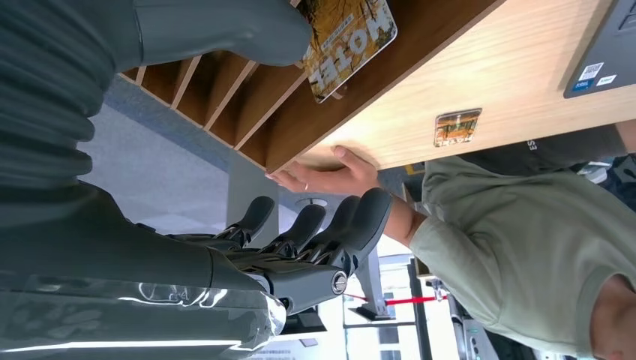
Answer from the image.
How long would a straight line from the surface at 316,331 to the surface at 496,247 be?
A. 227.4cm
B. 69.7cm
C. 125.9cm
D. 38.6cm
B
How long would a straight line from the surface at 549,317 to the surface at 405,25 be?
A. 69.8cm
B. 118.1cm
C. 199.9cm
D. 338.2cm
A
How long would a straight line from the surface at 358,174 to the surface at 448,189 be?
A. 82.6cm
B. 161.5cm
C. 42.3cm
C
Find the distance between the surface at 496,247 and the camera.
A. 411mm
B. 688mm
B
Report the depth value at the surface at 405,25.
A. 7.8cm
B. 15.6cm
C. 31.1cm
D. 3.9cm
B
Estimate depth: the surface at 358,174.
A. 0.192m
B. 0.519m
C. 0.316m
B
